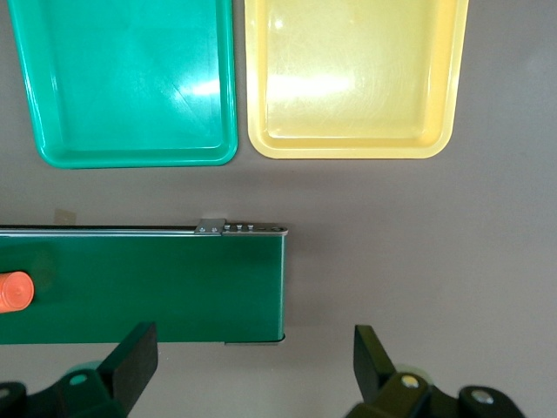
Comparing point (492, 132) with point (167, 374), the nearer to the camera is point (492, 132).
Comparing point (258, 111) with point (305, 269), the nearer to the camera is point (258, 111).
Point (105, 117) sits 43.8 centimeters from the camera.
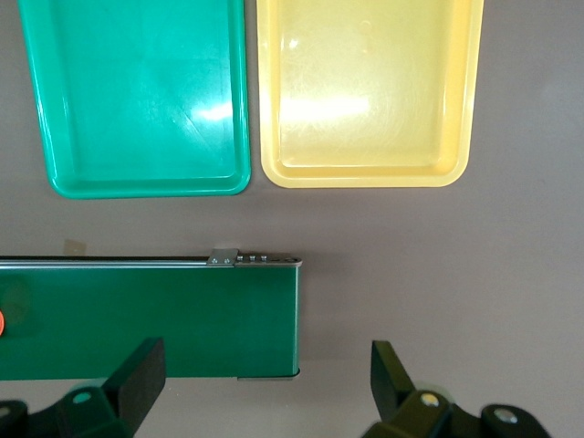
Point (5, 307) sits 42.0 centimeters from the camera.
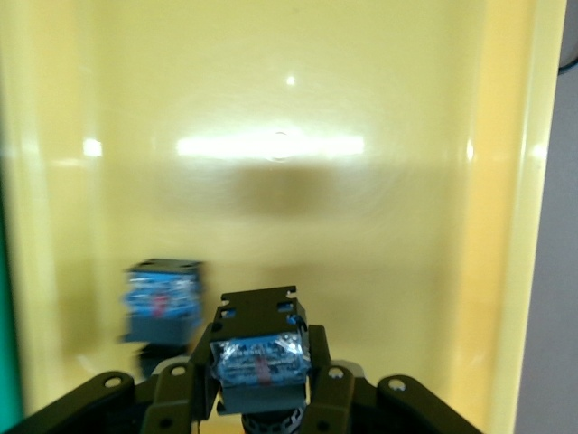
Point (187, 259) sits 20.7 centimeters from the camera.
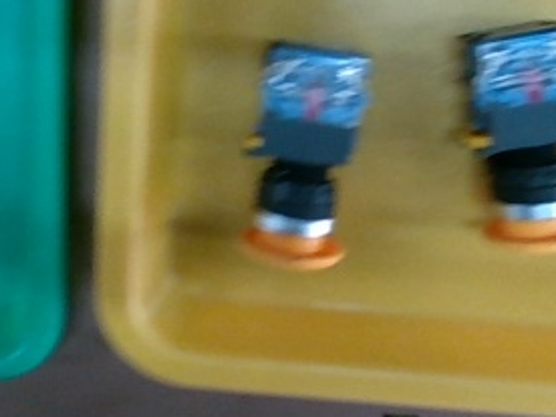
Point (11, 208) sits 30.3 centimeters from the camera.
